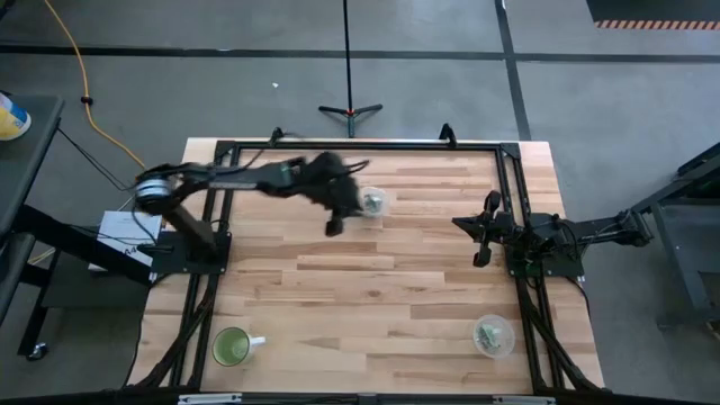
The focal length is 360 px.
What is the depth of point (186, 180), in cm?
67.2
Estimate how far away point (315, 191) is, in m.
0.838
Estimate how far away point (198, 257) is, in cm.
94.1
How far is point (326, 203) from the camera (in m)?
0.869
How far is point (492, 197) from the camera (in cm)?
88.5
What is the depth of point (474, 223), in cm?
89.6
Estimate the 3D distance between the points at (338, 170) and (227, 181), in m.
0.230
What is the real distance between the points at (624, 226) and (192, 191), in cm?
97.9
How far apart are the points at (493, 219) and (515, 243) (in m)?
0.075
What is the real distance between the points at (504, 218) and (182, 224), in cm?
72.9
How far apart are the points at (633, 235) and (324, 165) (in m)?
0.778
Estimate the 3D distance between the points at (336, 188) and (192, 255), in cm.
42.0
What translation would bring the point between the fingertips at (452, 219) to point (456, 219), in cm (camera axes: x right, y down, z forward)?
0.7, 0.0, -0.6
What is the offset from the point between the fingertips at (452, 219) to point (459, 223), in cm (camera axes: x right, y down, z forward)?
1.4, 0.8, -1.2
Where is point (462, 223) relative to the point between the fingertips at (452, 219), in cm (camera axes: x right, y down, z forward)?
2.2, 0.8, -1.4
